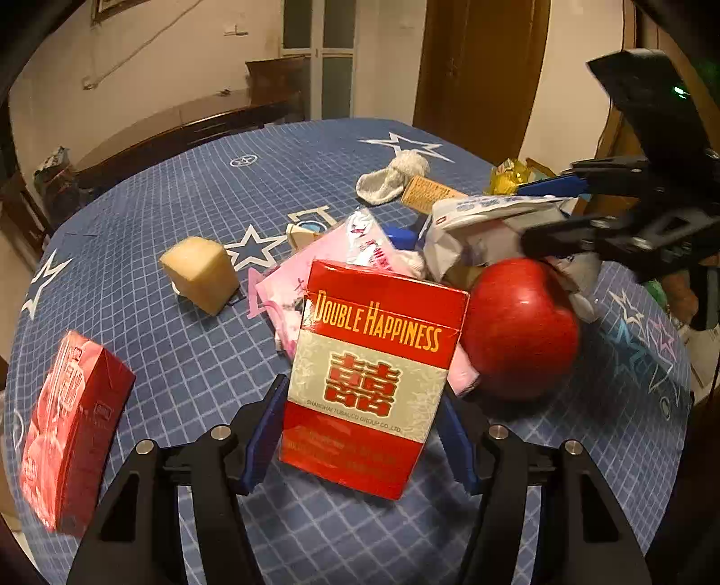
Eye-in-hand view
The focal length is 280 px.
Find the red apple. Give the pixel, then the depth in centimeters. column 522, row 329, 11 centimetres
Distance between the surface at column 588, row 208 and the pink packet @ column 291, row 276 please
(Unit: centimeters) Round it. 159 centimetres.
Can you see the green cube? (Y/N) N.
What distance separates the surface at column 417, row 305 from the camera? (Unit: centimeters) Round it. 9 centimetres.
Give a pixel on the pale cube, and its distance along the optical axis in centimeters. column 200, row 275, 14 centimetres
